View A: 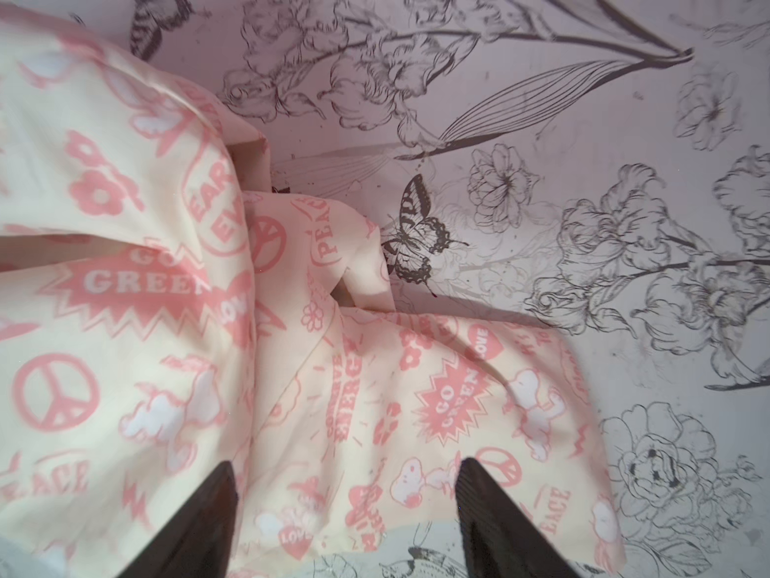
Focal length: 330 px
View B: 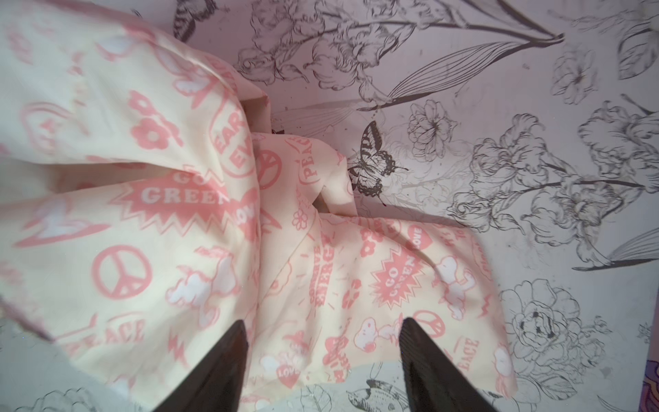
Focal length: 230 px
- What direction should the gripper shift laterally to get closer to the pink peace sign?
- left
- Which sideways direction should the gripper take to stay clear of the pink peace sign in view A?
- right
